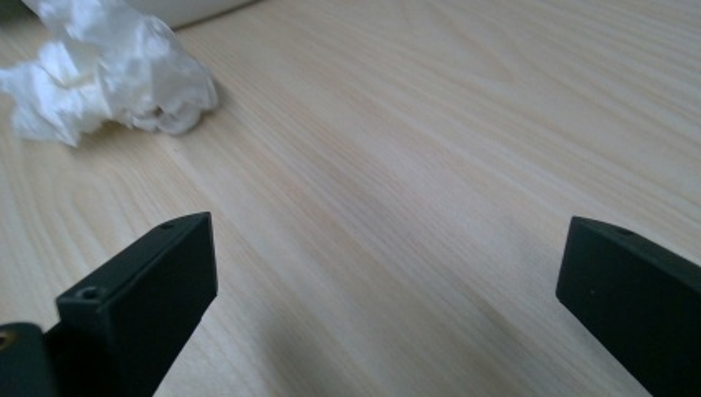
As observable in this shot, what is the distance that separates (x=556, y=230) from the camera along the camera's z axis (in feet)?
0.417

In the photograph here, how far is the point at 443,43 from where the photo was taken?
0.578 ft

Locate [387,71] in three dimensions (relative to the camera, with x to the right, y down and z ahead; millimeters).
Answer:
(18, -59, 169)

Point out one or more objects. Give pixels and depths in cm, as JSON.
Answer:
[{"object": "tissue", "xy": [106, 70], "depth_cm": 13.0}]

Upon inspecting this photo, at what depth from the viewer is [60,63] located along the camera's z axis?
141 mm

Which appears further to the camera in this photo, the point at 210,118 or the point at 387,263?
the point at 210,118

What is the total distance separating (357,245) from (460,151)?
5.8 centimetres

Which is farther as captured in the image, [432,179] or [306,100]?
[306,100]

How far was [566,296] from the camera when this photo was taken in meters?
0.086

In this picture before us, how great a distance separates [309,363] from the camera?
4.32 inches

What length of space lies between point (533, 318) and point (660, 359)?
0.164ft

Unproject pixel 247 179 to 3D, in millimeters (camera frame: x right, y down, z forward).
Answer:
(-41, -7, 143)

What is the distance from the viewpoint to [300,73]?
0.560 feet

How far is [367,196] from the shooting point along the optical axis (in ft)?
0.449

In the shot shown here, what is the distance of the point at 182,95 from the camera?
141 millimetres

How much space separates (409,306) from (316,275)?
0.032 meters

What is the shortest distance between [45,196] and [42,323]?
0.174 ft

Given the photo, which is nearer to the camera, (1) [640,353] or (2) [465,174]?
(1) [640,353]
